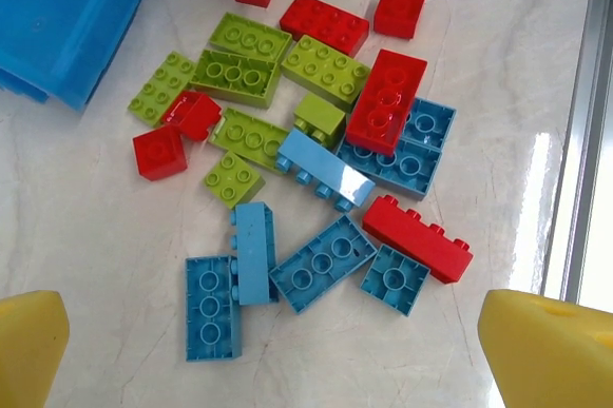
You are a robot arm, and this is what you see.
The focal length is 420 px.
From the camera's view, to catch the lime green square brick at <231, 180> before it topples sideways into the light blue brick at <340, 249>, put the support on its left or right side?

right

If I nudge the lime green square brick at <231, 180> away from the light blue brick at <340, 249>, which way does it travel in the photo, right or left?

left

